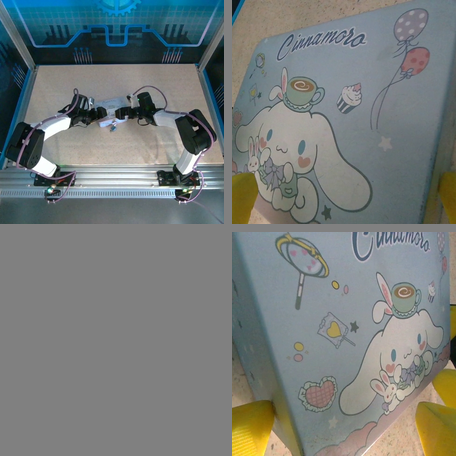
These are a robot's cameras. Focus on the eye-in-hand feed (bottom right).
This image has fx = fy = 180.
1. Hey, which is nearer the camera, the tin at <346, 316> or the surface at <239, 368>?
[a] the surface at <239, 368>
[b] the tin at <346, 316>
[b] the tin at <346, 316>
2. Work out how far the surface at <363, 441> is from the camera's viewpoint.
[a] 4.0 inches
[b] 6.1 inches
[a] 4.0 inches
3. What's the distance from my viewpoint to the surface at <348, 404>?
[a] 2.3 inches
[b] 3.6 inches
[b] 3.6 inches
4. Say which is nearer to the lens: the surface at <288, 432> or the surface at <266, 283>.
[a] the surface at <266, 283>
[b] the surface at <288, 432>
[a] the surface at <266, 283>
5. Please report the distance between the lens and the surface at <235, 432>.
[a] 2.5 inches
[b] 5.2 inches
[a] 2.5 inches
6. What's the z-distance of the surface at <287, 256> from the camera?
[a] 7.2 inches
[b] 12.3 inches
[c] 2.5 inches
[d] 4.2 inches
[c] 2.5 inches
